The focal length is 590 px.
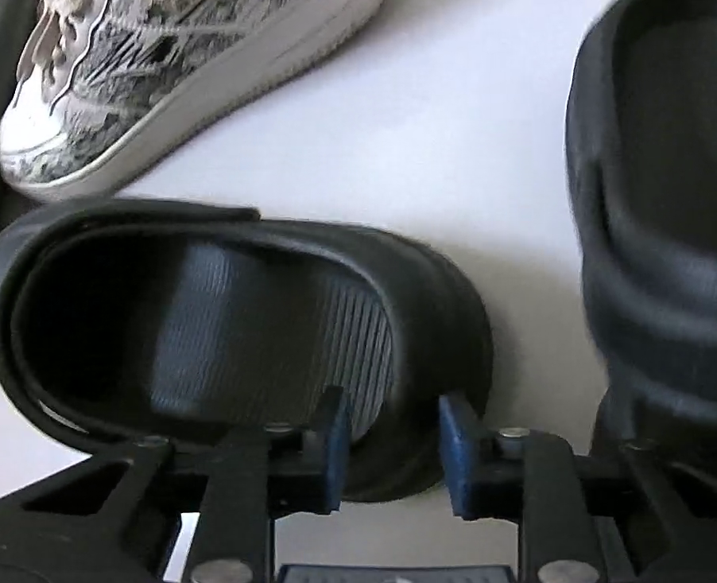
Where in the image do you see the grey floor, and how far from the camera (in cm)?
(485, 3), 23.1 cm

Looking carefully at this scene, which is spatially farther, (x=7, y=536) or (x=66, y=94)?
(x=66, y=94)

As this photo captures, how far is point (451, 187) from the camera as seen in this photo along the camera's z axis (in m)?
0.22

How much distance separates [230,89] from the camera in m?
0.27

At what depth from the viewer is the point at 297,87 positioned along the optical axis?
0.27 m

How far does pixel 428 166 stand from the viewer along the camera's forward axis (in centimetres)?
22.6

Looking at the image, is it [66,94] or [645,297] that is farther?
[66,94]

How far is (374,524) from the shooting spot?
0.663ft

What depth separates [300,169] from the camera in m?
0.26

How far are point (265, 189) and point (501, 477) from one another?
20.0 cm

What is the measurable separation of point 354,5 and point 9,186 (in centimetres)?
27.0

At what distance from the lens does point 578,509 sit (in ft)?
0.22

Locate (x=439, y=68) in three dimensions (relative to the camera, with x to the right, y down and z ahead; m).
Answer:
(0.034, -0.094, 0.234)

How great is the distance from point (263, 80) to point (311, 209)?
0.07 m

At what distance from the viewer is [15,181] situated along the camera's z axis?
0.33 m

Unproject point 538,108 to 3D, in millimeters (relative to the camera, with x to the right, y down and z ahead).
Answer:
(68, -69, 208)

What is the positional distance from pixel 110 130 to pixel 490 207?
0.20 metres

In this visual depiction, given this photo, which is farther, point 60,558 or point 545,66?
point 545,66
